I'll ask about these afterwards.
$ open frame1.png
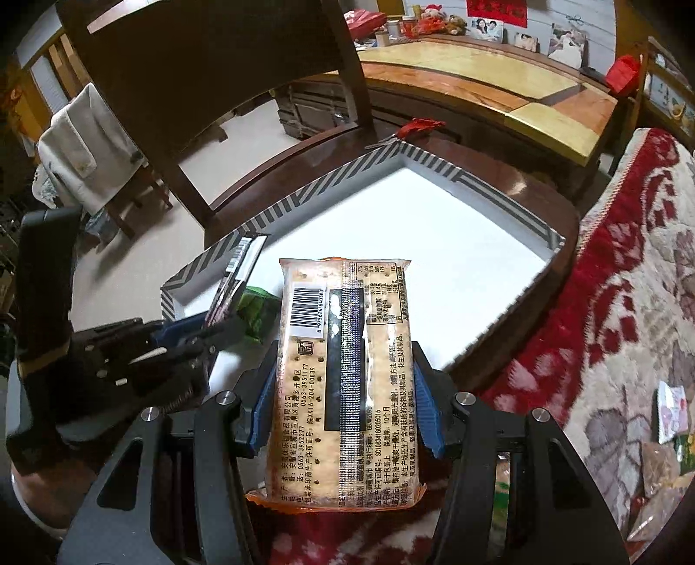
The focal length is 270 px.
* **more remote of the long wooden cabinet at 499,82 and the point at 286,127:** The point at 286,127.
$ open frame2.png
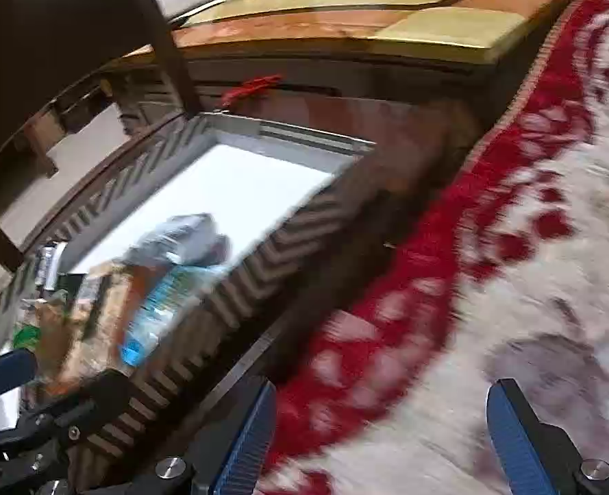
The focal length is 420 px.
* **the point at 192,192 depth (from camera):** 14 inches.
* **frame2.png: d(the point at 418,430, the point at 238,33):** 30 inches.
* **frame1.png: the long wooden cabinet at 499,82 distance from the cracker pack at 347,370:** 28 inches.
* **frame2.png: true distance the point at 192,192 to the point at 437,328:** 10 inches.
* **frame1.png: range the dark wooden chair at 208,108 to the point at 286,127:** 49 inches.
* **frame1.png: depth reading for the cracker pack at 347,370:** 4 inches.
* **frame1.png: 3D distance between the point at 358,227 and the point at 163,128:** 11 inches.
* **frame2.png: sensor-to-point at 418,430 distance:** 7 inches.
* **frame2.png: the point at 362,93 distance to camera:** 24 inches.
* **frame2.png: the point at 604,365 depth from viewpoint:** 6 inches.
